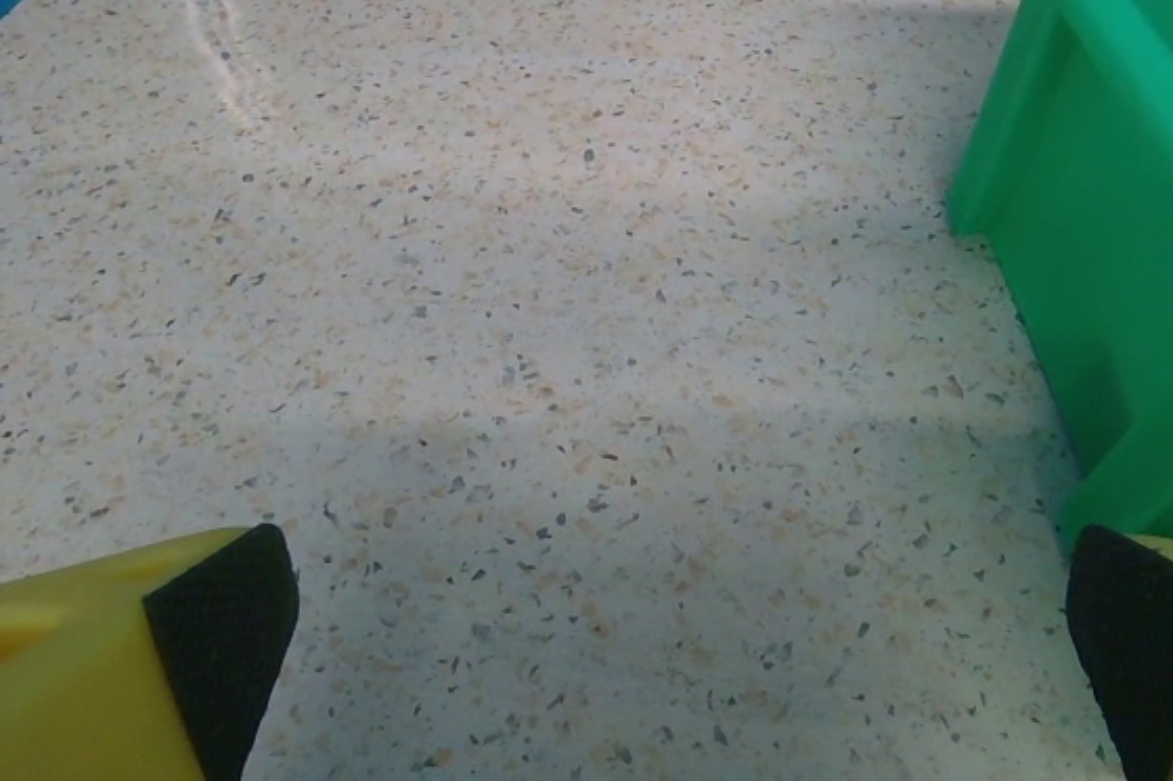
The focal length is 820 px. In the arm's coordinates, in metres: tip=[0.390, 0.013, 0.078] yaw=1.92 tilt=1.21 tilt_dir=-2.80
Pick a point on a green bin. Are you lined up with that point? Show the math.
Green bin: pixel (1169, 57)
Spot straight below the gripper: (673, 728)
Error right in the picture ≈ 0.084 m
Error up in the picture ≈ 0.087 m
Picture right, in the arm's axes = (cos(yaw), sin(yaw)) = (cos(1.92), sin(1.92)) = (-0.342, 0.940)
Picture up, in the arm's axes = (-sin(yaw), cos(yaw)) = (-0.940, -0.342)
Move = error right · picture right + error up · picture up = 0.084 · (-0.342, 0.940) + 0.087 · (-0.940, -0.342) = (-0.111, 0.049) m
New position = tip + move = (0.390, 0.013) + (-0.111, 0.049) = (0.279, 0.062) m
Length of the move = √((-0.111)² + 0.049²) = 0.121 m
Lined up (within 0.02 m)? 0.121 ≥ 0.02, so no
